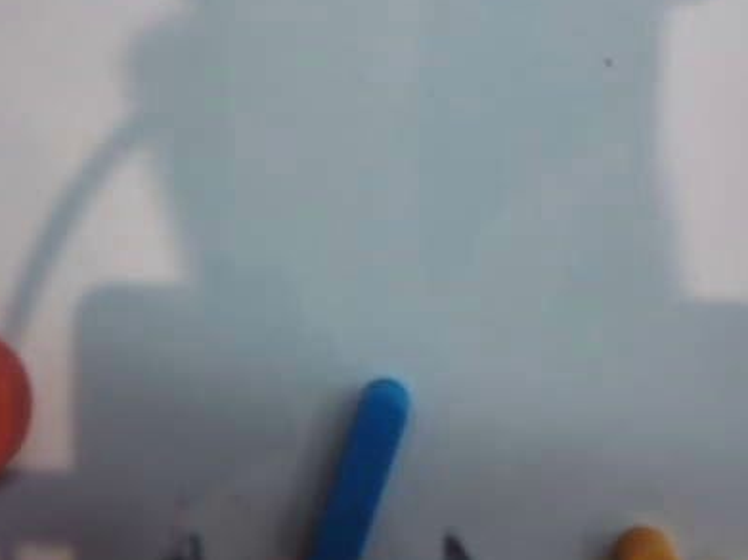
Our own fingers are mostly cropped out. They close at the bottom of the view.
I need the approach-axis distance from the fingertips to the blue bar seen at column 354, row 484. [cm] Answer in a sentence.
Only counting the approach direction, the blue bar seen at column 354, row 484 is forward of the fingertip plane by 2.1cm.

